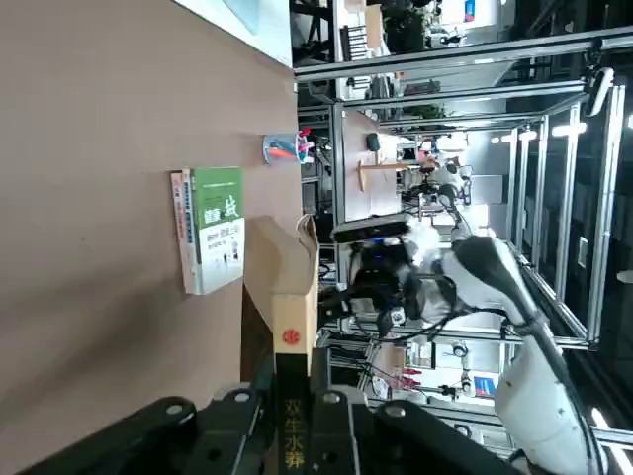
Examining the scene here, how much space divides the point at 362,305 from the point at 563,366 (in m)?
0.28

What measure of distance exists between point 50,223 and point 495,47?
1138 millimetres

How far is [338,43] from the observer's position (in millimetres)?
1911

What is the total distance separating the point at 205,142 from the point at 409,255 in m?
0.50

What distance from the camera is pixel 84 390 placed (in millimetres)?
527

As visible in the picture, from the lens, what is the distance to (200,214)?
0.71 metres

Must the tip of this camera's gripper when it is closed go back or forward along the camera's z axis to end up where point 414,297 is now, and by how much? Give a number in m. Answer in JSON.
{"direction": "forward", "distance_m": 0.362}

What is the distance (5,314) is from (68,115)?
259 millimetres

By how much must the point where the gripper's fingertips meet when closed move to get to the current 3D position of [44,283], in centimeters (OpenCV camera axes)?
(-33.2, 0.0, 31.5)

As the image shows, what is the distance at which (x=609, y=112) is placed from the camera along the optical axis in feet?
5.19

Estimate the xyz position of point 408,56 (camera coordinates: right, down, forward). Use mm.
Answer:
(271, -556, 1140)

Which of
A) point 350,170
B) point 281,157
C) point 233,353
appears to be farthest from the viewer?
point 350,170

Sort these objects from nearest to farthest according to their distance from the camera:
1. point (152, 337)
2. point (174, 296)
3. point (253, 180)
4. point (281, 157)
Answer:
point (152, 337)
point (174, 296)
point (253, 180)
point (281, 157)

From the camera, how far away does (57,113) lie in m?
0.48

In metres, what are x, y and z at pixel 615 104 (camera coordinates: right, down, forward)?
(1.212, -0.565, 1.552)

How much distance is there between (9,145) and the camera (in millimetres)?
430

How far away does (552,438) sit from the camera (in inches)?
19.90

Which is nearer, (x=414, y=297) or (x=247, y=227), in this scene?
(x=247, y=227)

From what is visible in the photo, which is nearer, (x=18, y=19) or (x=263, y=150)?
(x=18, y=19)

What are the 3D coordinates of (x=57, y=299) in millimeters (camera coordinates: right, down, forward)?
(-335, 72, 489)

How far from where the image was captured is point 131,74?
60.0 cm

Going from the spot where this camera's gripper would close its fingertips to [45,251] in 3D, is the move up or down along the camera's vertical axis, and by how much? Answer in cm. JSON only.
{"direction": "up", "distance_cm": 4.0}

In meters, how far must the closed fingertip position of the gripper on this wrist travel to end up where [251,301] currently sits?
0.04

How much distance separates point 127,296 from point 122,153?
222mm

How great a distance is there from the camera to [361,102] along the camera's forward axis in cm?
194.1

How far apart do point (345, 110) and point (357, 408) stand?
6.461 feet
